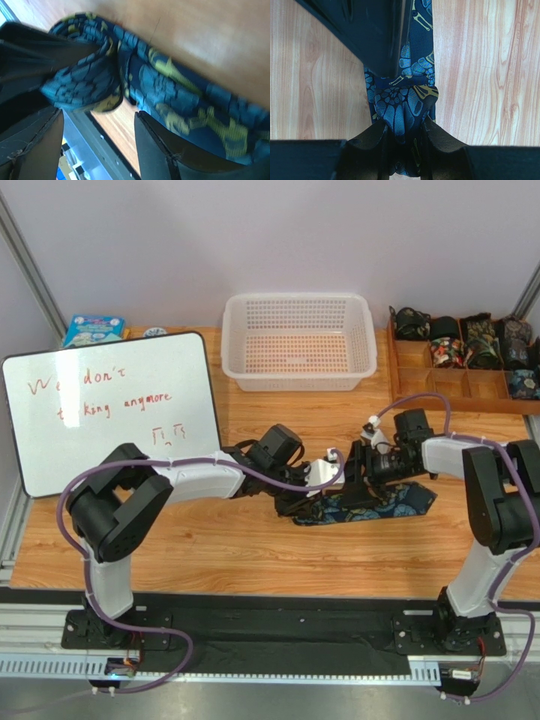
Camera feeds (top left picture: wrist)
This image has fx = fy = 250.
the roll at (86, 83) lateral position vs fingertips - 7 millimetres left
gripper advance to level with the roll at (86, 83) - 24 millimetres
